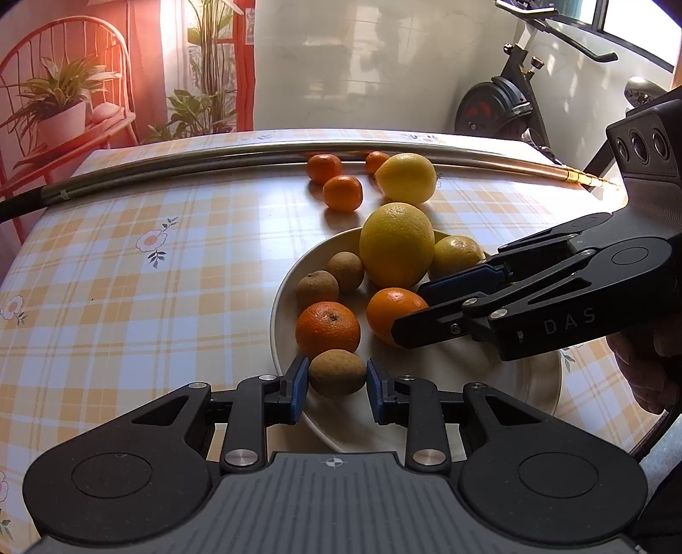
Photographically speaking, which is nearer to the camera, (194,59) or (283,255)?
(283,255)

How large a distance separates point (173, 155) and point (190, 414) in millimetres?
345

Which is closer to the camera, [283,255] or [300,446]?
[300,446]

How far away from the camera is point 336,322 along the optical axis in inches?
6.82

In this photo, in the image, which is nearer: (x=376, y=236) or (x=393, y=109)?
(x=376, y=236)

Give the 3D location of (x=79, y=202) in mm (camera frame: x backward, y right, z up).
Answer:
(-292, -321, 107)

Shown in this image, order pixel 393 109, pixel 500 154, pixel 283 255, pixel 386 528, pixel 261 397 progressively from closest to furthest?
pixel 386 528 < pixel 261 397 < pixel 283 255 < pixel 500 154 < pixel 393 109

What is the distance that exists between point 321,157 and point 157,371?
0.258m

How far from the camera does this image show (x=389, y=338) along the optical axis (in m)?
0.178

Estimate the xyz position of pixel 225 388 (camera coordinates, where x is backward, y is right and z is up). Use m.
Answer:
(-0.175, -0.065, -0.060)

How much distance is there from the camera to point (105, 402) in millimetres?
153

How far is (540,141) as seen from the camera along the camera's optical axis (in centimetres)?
77.5

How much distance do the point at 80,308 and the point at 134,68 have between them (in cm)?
78.4

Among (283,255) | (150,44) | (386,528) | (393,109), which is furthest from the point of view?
(393,109)

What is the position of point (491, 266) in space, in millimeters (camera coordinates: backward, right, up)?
(-179, 96, 13)

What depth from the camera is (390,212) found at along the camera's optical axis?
0.690 feet

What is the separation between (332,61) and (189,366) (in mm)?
1404

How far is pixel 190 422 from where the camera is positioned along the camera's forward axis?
0.071 metres

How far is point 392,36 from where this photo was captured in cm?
107.5

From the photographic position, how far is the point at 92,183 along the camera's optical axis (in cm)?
29.5

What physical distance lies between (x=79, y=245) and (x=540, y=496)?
14.52 inches

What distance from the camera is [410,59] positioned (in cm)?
117.1

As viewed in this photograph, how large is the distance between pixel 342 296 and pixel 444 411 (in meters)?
0.137
